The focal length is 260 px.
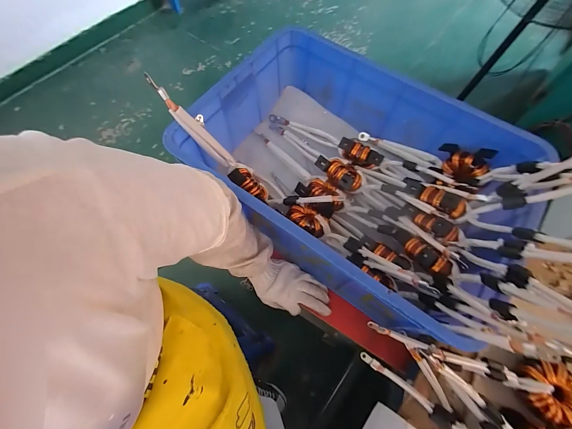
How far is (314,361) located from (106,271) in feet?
3.73

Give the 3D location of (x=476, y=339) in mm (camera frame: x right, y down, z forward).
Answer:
(254, 166, 349)

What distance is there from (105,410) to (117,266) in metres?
0.12

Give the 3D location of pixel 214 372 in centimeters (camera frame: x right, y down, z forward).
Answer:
(-10.7, 23.6, 39.2)

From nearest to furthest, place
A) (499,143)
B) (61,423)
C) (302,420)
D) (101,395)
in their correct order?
1. (61,423)
2. (101,395)
3. (499,143)
4. (302,420)

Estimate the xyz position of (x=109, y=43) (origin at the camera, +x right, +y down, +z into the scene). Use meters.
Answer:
(-1.352, -1.313, 2.011)

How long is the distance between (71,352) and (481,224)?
1.857 ft

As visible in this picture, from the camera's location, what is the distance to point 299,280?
54.5cm

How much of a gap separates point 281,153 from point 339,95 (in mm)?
215

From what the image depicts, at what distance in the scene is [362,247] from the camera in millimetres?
492

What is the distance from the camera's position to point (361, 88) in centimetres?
62.6

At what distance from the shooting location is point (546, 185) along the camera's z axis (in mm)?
433

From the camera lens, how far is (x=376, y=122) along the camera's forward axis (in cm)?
67.3

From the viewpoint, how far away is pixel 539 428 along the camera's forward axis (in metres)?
0.40

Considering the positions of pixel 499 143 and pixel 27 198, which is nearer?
pixel 27 198

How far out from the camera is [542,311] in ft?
1.04

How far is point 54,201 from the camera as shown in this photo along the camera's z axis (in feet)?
0.41

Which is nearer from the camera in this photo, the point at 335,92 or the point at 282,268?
the point at 282,268

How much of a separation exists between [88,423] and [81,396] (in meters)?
0.03

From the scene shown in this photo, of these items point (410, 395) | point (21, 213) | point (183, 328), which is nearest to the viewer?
point (21, 213)

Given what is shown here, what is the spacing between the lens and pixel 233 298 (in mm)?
1169

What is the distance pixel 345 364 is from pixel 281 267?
758 millimetres

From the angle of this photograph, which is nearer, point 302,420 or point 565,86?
point 302,420
